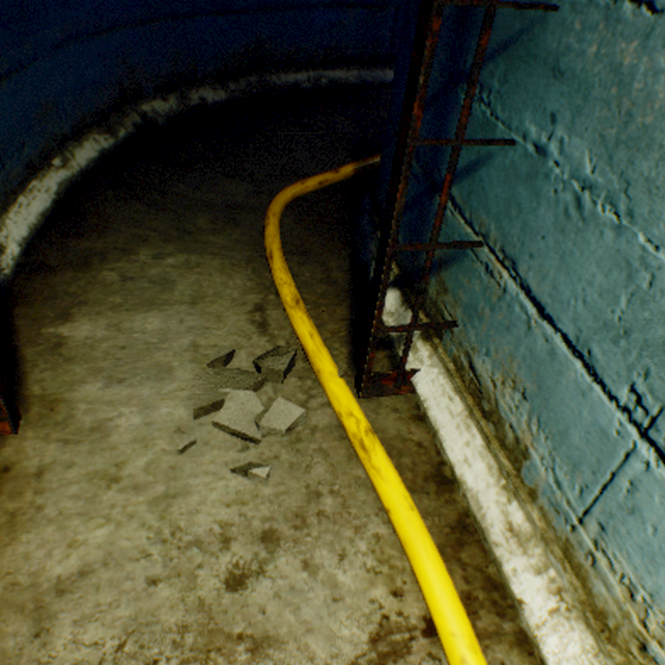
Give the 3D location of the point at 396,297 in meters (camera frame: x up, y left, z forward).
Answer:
(0.14, -0.26, 2.23)

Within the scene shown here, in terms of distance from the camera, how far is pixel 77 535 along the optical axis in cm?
143

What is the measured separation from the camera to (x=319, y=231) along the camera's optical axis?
9.26 feet

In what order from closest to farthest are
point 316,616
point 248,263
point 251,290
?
1. point 316,616
2. point 251,290
3. point 248,263

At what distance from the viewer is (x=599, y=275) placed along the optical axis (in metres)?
1.16

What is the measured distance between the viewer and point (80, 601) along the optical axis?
1.30 meters

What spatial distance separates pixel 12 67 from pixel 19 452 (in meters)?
1.86

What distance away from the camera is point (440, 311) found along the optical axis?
75.7 inches

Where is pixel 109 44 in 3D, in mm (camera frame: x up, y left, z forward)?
(1717, 1341, 3230)

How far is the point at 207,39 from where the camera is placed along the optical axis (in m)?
3.95

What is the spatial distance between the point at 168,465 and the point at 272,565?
1.47 feet

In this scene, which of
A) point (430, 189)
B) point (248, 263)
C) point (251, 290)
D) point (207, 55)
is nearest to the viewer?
point (430, 189)

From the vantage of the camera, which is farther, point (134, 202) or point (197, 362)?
point (134, 202)

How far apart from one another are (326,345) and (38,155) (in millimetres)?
1872

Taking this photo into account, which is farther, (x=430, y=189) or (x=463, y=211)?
(x=430, y=189)

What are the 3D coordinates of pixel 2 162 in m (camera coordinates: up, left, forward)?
(0.76, 1.48, 2.39)

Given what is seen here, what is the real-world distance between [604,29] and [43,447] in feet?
5.89

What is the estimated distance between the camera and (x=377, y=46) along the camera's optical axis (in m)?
4.81

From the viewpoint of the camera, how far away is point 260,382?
73.7 inches

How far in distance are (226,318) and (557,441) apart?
1.35 m

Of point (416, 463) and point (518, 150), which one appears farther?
point (416, 463)

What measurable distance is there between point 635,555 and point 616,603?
14 centimetres

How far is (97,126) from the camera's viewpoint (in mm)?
3265
